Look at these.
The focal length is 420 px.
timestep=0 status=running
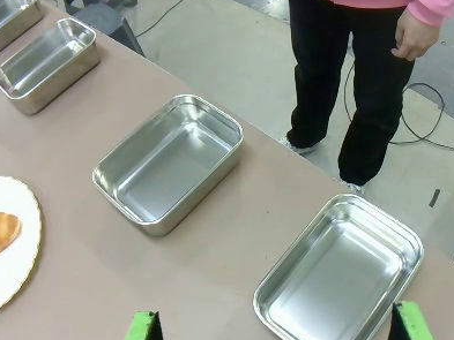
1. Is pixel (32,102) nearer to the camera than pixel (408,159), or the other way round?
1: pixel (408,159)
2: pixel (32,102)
2
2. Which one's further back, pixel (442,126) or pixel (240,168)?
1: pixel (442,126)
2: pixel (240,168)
1
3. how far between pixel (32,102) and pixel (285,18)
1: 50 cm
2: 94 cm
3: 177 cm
3
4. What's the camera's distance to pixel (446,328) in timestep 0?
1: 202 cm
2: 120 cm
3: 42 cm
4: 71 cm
3
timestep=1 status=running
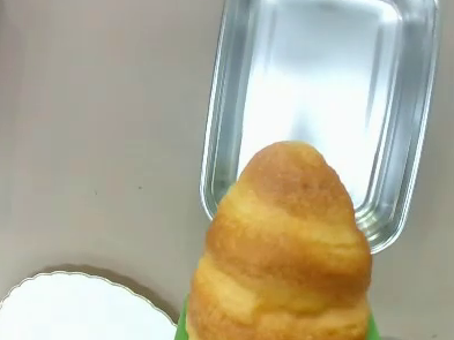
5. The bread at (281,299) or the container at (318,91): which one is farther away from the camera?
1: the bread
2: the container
2
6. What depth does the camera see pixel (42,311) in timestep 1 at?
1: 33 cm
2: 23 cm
1
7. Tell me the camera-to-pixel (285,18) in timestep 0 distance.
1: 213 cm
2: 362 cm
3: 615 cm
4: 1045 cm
1
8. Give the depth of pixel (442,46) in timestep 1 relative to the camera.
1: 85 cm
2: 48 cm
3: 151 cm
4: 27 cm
4
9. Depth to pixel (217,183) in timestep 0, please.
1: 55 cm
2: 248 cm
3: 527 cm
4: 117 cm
1
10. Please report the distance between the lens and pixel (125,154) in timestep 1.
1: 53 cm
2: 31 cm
2
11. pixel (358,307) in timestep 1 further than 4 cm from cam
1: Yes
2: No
1
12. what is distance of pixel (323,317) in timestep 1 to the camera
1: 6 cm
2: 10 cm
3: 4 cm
2
